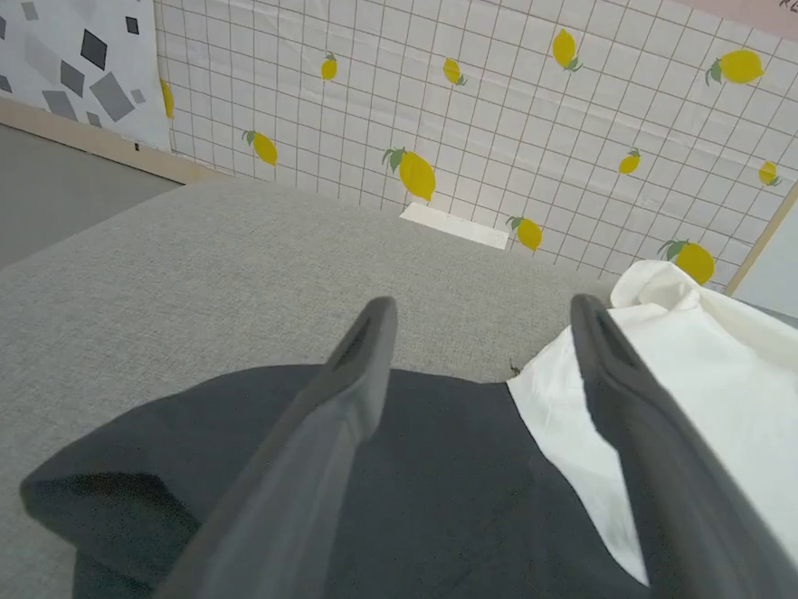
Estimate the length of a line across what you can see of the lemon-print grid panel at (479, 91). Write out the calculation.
True size ≈ 117.0 cm
Edge pixels: (156, 3), (795, 179)
Size in the image = √((795 - 156)² + (179 - 3)²) = 663 px
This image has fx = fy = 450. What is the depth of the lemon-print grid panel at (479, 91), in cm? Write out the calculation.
Distance = focal length · true size / size in the image = 450 · 117.0 / 663 = 79.4 cm
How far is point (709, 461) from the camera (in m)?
0.066
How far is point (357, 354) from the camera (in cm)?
9.4
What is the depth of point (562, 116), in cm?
76.2
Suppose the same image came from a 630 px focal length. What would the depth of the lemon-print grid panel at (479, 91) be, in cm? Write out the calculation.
Distance = focal length · true size / size in the image = 630 · 117.0 / 663 = 111.2 cm
